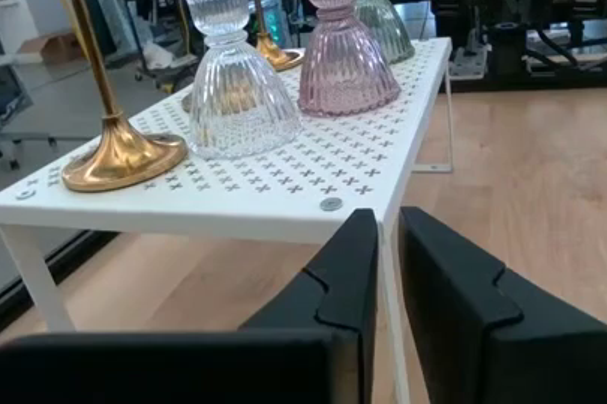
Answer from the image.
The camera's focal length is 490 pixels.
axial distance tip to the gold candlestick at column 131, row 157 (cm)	14
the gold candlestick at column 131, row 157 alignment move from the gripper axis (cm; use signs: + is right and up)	(-12, -4)
